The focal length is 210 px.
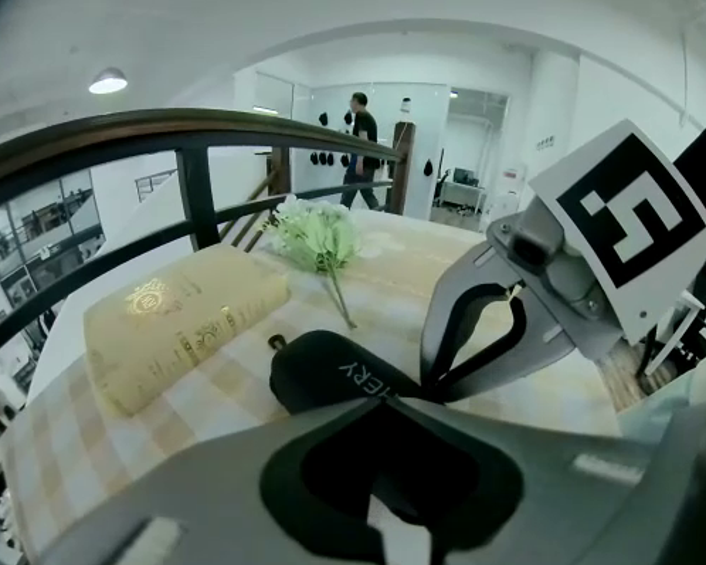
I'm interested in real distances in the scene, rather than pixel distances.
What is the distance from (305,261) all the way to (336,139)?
2.061 ft

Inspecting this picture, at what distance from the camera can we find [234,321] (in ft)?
0.671

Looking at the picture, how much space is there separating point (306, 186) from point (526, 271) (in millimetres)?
4616

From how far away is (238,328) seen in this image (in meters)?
0.212

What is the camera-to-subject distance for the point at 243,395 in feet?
0.531

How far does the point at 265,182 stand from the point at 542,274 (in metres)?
2.767

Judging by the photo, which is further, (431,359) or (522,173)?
(522,173)

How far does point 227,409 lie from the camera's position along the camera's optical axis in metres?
0.149

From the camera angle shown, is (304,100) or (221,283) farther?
(304,100)

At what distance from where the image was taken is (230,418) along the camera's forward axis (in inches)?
5.65

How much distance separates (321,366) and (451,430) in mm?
89

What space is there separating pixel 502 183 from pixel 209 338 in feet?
10.117

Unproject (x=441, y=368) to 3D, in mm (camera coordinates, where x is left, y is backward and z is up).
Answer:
(-63, -139, -62)

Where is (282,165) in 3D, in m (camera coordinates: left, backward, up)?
(0.803, -2.236, 1.304)

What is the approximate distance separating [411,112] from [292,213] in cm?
376.5

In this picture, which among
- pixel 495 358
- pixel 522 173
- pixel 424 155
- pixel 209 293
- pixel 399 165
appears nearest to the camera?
pixel 495 358

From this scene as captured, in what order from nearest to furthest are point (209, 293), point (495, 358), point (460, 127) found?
point (495, 358) → point (209, 293) → point (460, 127)

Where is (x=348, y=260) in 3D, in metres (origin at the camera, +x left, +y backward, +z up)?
(0.009, -0.371, 0.038)

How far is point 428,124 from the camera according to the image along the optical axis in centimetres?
286.6

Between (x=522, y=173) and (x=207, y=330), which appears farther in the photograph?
(x=522, y=173)

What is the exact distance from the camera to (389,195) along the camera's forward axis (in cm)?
163.0

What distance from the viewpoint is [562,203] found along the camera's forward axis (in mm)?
72

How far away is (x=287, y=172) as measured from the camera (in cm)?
232.2
